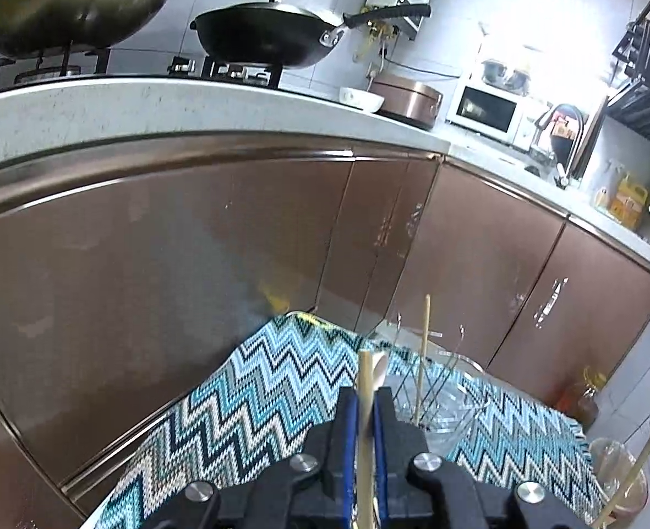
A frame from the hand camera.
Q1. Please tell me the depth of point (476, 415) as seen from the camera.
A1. Approximately 43.9 centimetres.

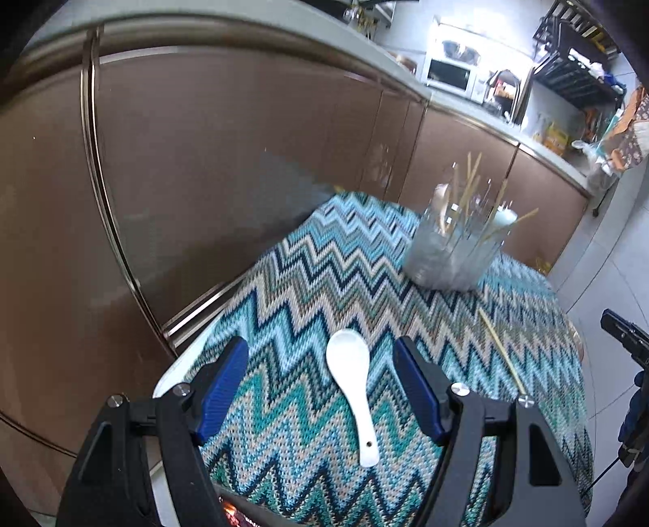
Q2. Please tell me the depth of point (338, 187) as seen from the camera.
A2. Approximately 52.8 centimetres.

